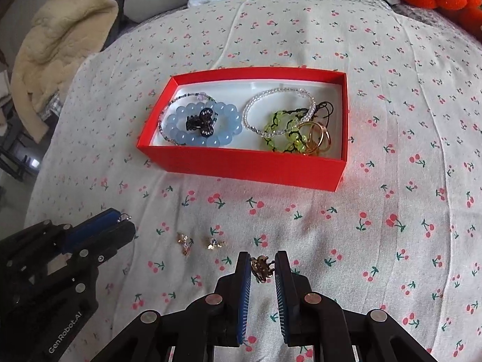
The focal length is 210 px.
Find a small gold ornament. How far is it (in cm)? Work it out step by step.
Position in the image: (262, 268)
Opposite edges: (262, 255), (262, 283)
Span in the image = 283 - 255 = 28 px
True span ≈ 1.7 cm
Depth = focal length × true span / span in the image = 210 × 1.7 / 28 = 12.8 cm
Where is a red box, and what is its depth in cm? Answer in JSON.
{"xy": [248, 167], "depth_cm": 16.6}
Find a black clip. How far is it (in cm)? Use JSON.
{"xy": [200, 121], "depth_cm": 16.6}
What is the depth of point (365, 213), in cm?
16.6
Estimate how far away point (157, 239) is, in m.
0.19
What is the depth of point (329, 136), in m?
0.14
